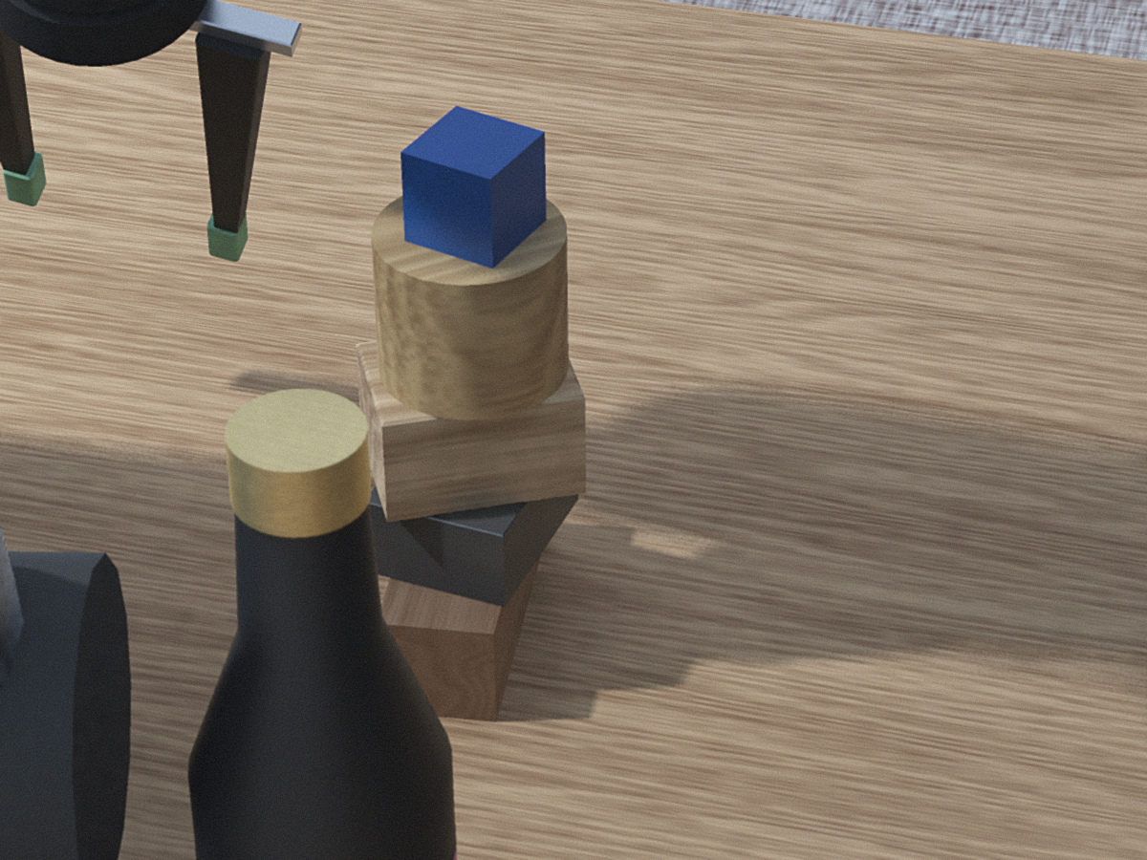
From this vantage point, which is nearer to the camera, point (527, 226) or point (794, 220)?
point (527, 226)

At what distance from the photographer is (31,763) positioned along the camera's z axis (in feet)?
2.34

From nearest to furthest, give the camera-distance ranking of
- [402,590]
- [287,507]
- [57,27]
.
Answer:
[287,507] → [57,27] → [402,590]

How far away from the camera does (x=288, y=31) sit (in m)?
0.94

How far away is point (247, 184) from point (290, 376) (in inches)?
4.75

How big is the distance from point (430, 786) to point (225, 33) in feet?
0.94

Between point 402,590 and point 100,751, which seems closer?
point 100,751

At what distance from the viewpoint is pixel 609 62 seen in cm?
128.8

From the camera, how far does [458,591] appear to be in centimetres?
96.6

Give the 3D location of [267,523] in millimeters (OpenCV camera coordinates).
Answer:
(-64, 20, 694)

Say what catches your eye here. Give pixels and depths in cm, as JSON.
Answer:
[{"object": "cube", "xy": [474, 186], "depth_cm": 89.9}, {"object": "bottle", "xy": [313, 662], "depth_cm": 71.4}]

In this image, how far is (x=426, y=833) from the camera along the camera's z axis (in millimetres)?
741

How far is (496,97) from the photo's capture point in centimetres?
126.7

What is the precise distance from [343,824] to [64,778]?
6.2 centimetres

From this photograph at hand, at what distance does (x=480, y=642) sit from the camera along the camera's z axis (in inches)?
37.61

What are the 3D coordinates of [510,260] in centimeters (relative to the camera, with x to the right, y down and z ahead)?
(-1.7, -4.7, 91.5)

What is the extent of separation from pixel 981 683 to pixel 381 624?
307 millimetres

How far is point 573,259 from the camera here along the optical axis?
1174 mm
